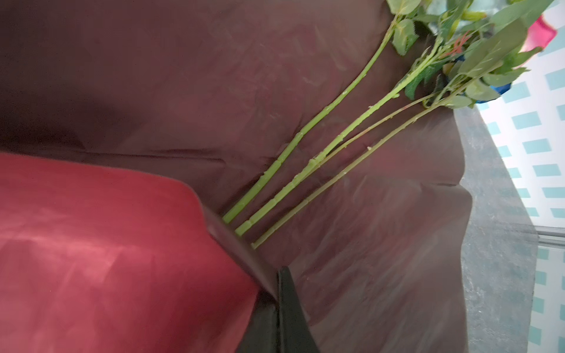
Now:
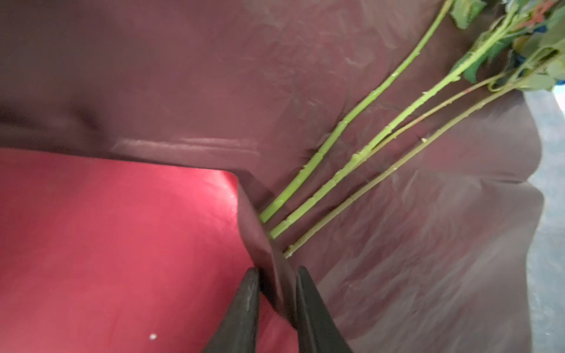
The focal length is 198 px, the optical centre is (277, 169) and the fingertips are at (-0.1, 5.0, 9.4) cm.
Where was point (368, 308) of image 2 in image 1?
[323, 298]
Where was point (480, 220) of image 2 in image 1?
[420, 217]
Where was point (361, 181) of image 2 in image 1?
[316, 184]
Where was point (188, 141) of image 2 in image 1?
[155, 151]
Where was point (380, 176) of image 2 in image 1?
[332, 179]
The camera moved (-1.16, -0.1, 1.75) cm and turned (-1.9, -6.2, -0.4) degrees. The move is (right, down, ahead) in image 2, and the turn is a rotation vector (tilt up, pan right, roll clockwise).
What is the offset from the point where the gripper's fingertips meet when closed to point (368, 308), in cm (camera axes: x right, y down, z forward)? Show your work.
Match in image 1: (323, 298)
Lens distortion: small
With the camera's turn undone = (323, 298) rotated by (1.9, 6.2, 0.4) degrees = (344, 293)
Parallax in x = 344 − 368 = -24 px
Pixels from centre = 344 − 277 = 67 px
Depth = (focal length × move right − pixels from centre × move ahead) ÷ parallax = (198 × (-1.16) − 67 × 1.75) ÷ (-24) = (-229.68 − 117.25) ÷ (-24) = -346.93 ÷ (-24) = 14.5 cm
Right of the camera ≈ 6.6 cm
Down from the camera ≈ 9.6 cm
From the fingertips = (right, down, depth) − fingertips = (6.6, 9.6, 14.5) − (-0.1, 5.0, 9.4) = (6.7, 4.6, 5.1) cm
Between the fingers? no
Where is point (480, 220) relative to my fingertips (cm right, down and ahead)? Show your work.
Match in image 1: (420, 217)
Lens distortion: small
With the camera's turn undone = (420, 217) rotated by (1.9, 6.2, 0.4) degrees = (454, 215)
Parallax in x = 454 − 480 = -26 px
Pixels from centre = 454 − 277 = 177 px
Depth = (focal length × move right − pixels from centre × move ahead) ÷ parallax = (198 × (-1.16) − 177 × 1.75) ÷ (-26) = (-229.68 − 309.75) ÷ (-26) = -539.43 ÷ (-26) = 20.7 cm
Right of the camera ≈ 21.3 cm
Down from the camera ≈ 5.1 cm
From the fingertips = (right, down, depth) − fingertips = (21.3, 5.1, 20.7) − (-0.1, 5.0, 9.4) = (21.4, 0.1, 11.3) cm
Between the fingers? no
